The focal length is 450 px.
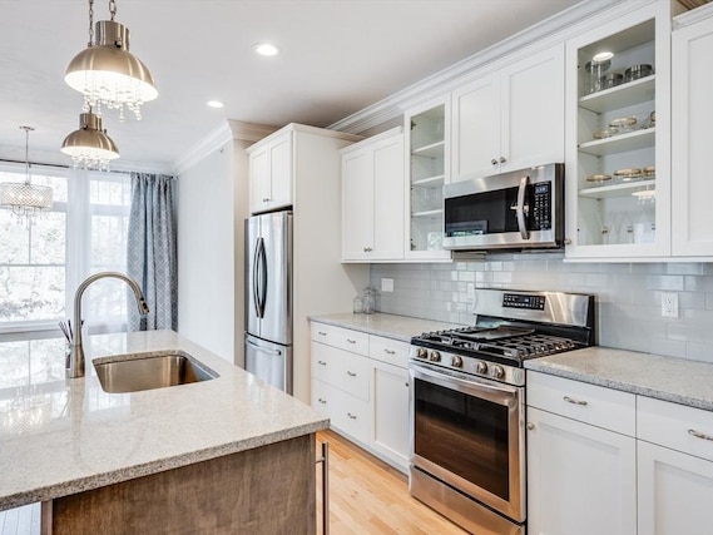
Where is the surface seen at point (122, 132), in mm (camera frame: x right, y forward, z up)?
(-2338, 4614, 1353)

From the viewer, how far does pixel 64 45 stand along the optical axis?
109 inches

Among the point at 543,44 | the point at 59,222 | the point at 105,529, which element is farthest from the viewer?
the point at 59,222

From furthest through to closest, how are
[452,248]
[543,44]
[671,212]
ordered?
[452,248] → [543,44] → [671,212]

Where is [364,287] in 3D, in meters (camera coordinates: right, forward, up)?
(0.07, 4.06, -0.18)

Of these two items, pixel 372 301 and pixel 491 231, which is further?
pixel 372 301

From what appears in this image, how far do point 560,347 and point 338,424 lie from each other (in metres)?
1.84

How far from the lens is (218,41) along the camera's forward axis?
2.70 m

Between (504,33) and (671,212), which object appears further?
(504,33)

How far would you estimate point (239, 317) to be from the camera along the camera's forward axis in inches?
166

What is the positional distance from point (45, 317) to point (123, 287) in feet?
2.88

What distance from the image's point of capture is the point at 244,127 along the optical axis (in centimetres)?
429

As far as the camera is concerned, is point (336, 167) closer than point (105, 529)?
No

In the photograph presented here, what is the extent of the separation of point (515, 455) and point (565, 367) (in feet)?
1.57

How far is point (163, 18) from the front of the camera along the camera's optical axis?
2421mm

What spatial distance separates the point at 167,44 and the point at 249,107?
1.13 meters

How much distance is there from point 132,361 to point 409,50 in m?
2.32

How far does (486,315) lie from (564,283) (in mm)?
535

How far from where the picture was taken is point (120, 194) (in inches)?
232

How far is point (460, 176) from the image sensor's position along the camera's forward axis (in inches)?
107

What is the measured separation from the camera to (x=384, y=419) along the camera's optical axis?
9.62ft

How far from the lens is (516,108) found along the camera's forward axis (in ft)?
7.76

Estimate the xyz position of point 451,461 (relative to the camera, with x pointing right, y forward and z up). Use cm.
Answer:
(49, 231, -100)
